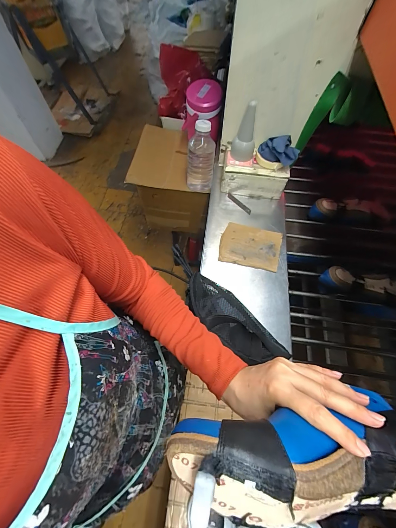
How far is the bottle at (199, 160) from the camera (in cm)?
80.2
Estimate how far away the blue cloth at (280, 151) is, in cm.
67.3
